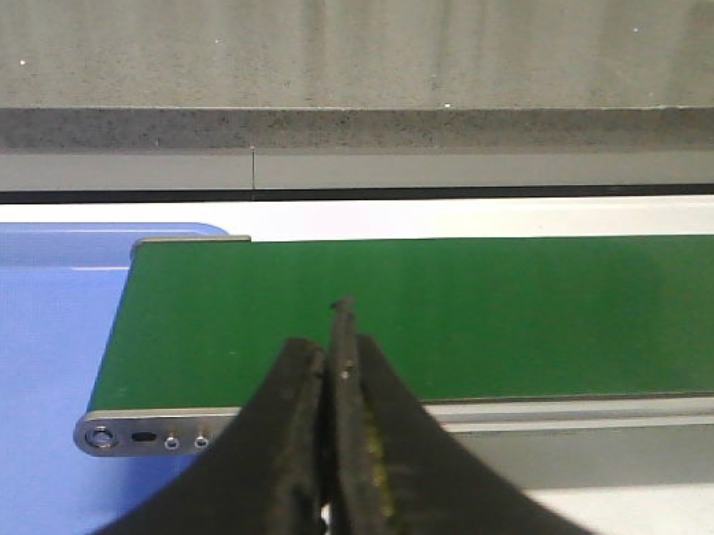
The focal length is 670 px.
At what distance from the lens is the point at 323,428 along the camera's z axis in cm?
10.2

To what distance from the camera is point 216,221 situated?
0.59 m

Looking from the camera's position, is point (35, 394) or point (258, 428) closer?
point (258, 428)

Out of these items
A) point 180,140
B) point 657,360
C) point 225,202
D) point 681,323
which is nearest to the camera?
point 657,360

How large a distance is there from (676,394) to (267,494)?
1.117 feet

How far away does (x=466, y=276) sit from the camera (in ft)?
1.43

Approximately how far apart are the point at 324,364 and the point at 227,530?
48 millimetres

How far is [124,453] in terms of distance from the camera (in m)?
0.33

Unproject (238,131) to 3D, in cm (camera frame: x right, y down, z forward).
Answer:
(-10.5, -12.1, 58.7)

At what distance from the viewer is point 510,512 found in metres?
0.07

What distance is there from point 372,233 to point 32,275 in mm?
278

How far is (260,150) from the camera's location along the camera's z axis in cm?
60.2

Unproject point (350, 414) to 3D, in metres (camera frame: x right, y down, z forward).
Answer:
(-0.001, 0.019, 0.090)

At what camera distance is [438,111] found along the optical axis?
59.4cm

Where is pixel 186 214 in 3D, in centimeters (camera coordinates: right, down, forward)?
(-15.5, -4.8, 60.1)

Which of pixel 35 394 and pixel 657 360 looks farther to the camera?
pixel 35 394

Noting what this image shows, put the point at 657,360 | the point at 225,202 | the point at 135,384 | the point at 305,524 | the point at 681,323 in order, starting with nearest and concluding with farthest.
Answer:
1. the point at 305,524
2. the point at 135,384
3. the point at 657,360
4. the point at 681,323
5. the point at 225,202

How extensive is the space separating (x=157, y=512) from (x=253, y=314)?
331mm

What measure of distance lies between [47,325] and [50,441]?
106mm

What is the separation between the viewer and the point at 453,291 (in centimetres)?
42.3

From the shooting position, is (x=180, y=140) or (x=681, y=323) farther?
(x=180, y=140)

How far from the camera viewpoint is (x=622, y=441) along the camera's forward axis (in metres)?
0.42

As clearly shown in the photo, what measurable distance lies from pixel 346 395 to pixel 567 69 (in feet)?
2.22
